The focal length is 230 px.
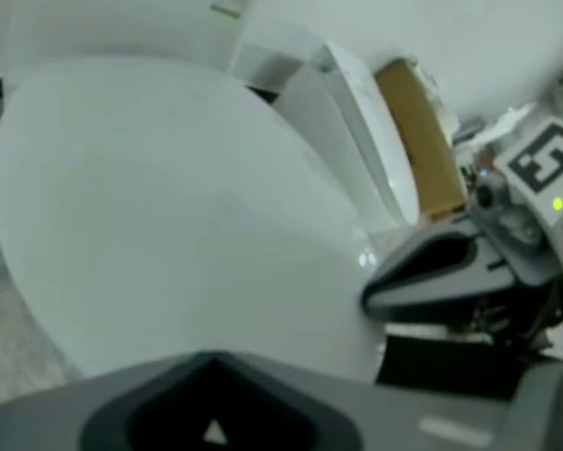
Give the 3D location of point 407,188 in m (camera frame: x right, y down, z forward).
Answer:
(0.465, -0.136, 0.862)

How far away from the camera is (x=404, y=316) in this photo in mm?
155

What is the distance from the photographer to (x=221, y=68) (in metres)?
0.383

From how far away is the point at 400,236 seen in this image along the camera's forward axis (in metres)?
2.152

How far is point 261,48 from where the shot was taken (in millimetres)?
786

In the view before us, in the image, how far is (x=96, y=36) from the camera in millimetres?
201

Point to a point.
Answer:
(210, 361)

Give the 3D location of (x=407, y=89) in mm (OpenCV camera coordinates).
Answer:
(699, -711, 1158)

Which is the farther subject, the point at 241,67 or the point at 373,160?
the point at 241,67

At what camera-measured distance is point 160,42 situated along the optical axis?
10.95 inches

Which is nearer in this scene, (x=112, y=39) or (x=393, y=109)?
(x=112, y=39)

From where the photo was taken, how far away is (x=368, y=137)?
2.311 ft

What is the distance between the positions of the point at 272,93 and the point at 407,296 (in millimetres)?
1201

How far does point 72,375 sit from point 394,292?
0.708 m

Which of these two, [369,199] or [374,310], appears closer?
[374,310]

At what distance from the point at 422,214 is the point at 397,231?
882 millimetres

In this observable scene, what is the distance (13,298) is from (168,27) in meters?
0.684

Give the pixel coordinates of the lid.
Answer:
(163,213)

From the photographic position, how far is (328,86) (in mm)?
728
